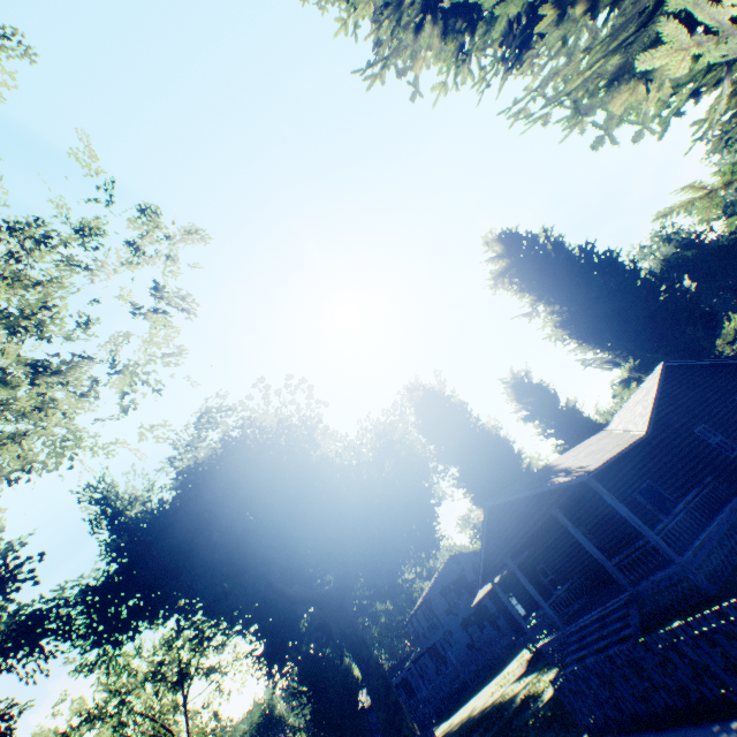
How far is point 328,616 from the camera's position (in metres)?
31.3

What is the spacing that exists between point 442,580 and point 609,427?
29562 mm

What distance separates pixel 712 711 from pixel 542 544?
58.5 ft

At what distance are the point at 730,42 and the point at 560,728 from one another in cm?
1551

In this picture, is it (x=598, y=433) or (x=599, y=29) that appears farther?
(x=598, y=433)

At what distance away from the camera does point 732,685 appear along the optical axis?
19.7ft

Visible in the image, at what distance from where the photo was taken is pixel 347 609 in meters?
31.5

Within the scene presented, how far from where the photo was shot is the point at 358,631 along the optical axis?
30828 mm

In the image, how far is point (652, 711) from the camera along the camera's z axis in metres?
7.38

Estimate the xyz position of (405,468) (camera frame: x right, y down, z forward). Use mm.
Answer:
(2849, 7581, 28047)

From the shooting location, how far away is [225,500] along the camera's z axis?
28.9m

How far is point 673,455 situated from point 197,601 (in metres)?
30.0

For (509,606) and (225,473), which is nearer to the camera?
(509,606)

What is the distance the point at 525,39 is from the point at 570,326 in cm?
2550

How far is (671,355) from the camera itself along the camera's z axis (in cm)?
2341

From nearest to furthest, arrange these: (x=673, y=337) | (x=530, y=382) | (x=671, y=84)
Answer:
(x=671, y=84) → (x=673, y=337) → (x=530, y=382)

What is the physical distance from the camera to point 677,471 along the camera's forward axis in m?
15.5

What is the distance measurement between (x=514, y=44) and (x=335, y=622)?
121 feet

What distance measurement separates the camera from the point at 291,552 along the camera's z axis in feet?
113

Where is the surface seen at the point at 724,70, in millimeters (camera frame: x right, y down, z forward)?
(4405, -3679, 4555)

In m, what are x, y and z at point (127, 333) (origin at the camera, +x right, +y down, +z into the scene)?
(-6.64, -0.97, 10.14)

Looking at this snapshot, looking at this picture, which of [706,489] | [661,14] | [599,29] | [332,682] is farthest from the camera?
[332,682]

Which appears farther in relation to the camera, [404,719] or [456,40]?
[404,719]
